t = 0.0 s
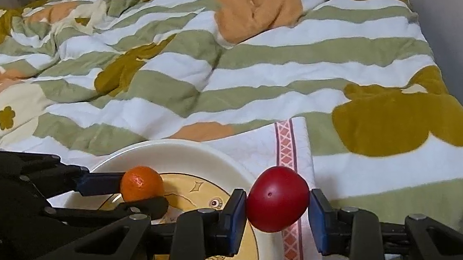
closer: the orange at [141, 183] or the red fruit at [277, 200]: The red fruit.
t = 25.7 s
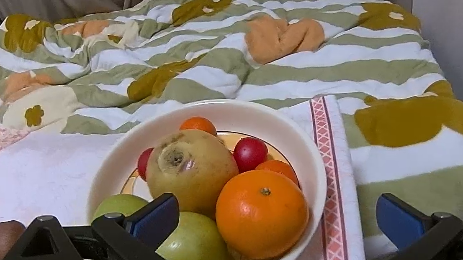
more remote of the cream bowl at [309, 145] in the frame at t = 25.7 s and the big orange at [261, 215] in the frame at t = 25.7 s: The cream bowl.
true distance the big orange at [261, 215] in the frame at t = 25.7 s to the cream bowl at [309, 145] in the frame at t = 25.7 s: 89 mm.
